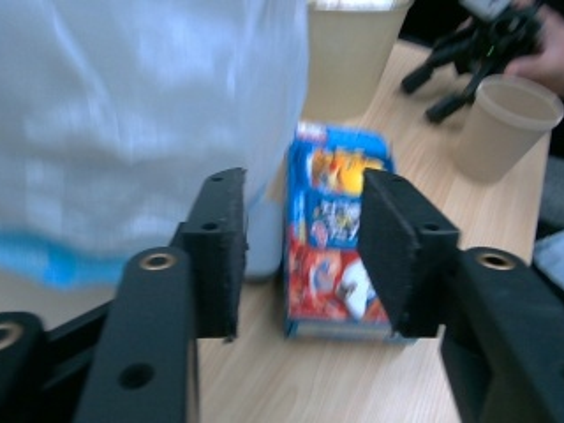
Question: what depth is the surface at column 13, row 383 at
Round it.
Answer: About 5 cm from the camera.

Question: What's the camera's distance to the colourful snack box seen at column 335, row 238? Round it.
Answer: Approximately 28 cm.

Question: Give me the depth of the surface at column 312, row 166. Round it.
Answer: 32 cm, roughly.

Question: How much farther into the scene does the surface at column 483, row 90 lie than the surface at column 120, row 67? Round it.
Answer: Estimated 28 cm.

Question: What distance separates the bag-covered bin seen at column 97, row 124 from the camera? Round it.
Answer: Roughly 10 cm.

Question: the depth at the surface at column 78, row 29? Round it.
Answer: It's 9 cm away.

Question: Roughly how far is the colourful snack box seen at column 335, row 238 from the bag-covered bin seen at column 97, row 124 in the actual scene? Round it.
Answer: That's roughly 20 cm.

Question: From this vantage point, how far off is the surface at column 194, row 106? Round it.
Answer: Estimated at 11 cm.

